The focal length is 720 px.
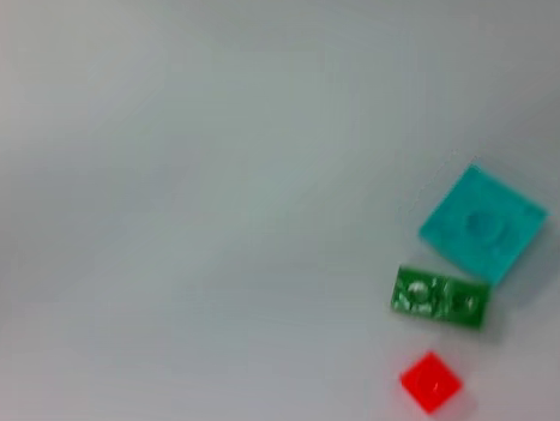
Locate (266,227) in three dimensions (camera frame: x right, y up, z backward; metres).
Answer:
(-0.005, -0.007, -0.284)

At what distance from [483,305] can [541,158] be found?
61 millimetres

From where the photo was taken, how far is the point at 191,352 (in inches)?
10.89

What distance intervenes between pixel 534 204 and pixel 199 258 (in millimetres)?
125

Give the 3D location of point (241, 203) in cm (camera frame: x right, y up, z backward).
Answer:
(-1.5, 0.3, -28.8)

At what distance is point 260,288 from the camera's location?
0.278 m

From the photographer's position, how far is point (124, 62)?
0.314 meters

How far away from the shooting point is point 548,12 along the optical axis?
0.287 metres

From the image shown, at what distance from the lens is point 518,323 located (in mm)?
261

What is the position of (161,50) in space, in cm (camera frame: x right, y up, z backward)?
(-5.1, 6.9, -31.2)

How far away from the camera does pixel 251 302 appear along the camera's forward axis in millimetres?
277

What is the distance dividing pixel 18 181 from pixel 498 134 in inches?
7.74

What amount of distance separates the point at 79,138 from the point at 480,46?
16.8 cm

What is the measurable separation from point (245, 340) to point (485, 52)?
0.476ft

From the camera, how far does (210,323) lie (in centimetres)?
27.8

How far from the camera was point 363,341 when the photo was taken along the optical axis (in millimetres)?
267

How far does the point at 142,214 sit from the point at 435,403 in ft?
0.440

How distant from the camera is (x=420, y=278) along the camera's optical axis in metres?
0.261
